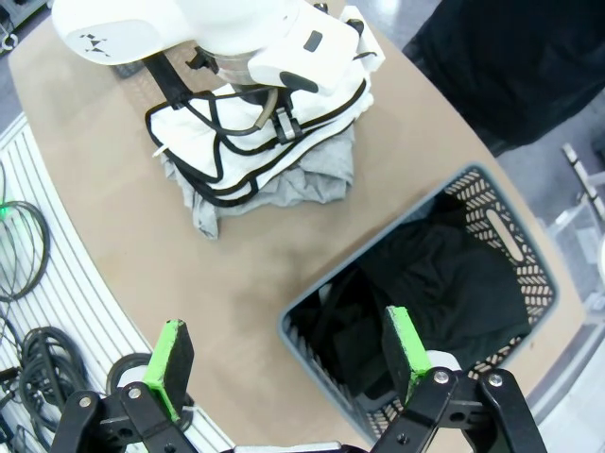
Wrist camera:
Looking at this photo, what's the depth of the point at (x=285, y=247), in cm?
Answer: The point at (x=285, y=247) is at a depth of 46.6 centimeters.
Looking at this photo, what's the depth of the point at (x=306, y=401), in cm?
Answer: The point at (x=306, y=401) is at a depth of 44.3 centimeters.
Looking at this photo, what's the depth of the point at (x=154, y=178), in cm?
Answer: The point at (x=154, y=178) is at a depth of 46.9 centimeters.
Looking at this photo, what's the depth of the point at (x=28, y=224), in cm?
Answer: The point at (x=28, y=224) is at a depth of 58.5 centimeters.
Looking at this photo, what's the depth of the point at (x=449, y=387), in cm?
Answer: The point at (x=449, y=387) is at a depth of 8.8 centimeters.
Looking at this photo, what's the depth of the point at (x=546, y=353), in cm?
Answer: The point at (x=546, y=353) is at a depth of 46.6 centimeters.
